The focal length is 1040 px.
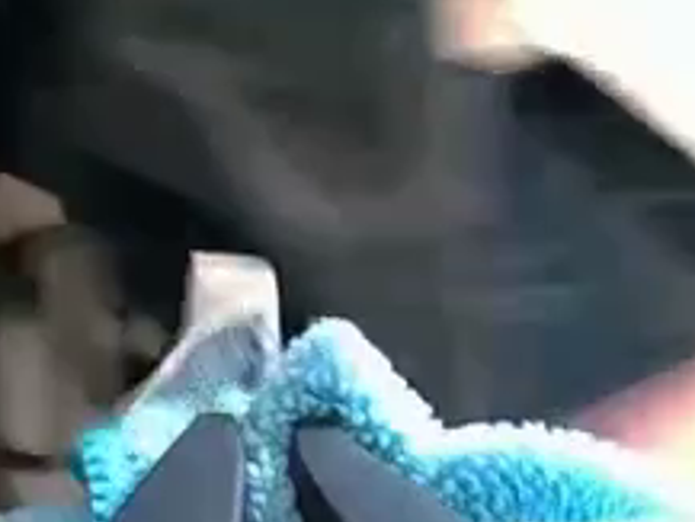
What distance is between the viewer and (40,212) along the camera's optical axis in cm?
17.1

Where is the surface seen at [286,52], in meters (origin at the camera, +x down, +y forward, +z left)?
(-0.030, 0.153, 0.009)

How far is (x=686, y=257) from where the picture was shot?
423 millimetres

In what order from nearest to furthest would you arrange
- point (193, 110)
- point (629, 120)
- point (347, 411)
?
1. point (347, 411)
2. point (193, 110)
3. point (629, 120)

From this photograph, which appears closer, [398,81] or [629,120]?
[398,81]

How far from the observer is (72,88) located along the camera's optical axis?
0.485 feet

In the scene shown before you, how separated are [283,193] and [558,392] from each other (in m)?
0.25

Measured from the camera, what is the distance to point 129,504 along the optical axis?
0.08 meters

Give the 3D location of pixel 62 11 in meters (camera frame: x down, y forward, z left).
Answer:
(-0.036, 0.148, 0.042)

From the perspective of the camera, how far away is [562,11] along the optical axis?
52.1 centimetres

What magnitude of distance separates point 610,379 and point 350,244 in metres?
0.25

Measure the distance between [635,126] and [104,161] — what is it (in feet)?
1.19

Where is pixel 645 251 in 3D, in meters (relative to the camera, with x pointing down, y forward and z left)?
(-0.003, 0.422, -0.112)

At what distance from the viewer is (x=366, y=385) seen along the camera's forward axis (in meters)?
0.11

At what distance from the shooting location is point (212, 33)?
0.15 meters

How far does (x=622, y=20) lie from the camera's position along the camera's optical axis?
52.2 cm

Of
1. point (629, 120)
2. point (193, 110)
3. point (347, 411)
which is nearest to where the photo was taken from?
point (347, 411)

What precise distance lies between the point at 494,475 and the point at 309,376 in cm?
2.1

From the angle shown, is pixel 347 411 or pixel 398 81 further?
pixel 398 81

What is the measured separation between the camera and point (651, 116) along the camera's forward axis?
47.7 centimetres

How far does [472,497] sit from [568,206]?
13.44 inches
